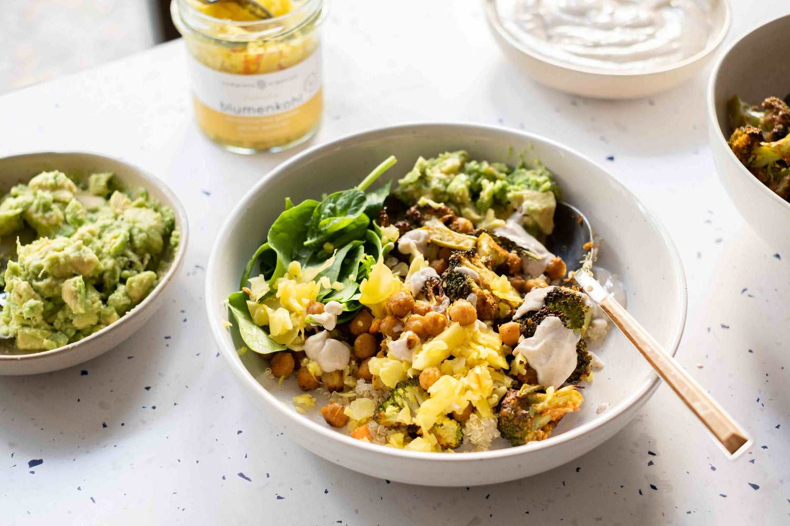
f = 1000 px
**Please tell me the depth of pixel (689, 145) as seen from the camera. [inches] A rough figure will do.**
~24 in

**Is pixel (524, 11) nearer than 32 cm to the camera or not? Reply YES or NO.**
NO

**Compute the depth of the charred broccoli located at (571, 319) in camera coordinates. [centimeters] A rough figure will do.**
~47 cm

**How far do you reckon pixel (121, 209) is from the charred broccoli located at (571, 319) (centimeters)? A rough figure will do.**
~24 cm

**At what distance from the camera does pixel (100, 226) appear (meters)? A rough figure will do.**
~0.52 m

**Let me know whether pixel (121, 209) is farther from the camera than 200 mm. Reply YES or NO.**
YES

